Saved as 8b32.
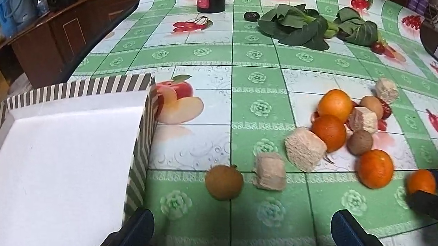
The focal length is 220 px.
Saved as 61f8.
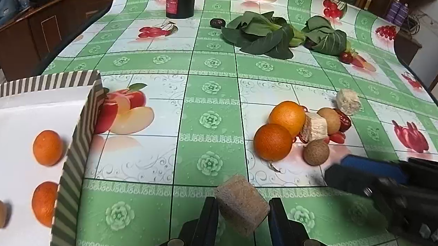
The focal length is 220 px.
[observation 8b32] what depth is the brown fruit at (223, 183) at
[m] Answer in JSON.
{"value_m": 0.139}
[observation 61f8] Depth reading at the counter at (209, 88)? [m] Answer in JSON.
{"value_m": 0.228}
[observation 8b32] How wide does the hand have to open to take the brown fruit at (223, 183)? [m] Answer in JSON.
{"value_m": 0.026}
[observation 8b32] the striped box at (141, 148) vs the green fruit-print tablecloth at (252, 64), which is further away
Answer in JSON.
{"value": "green fruit-print tablecloth"}
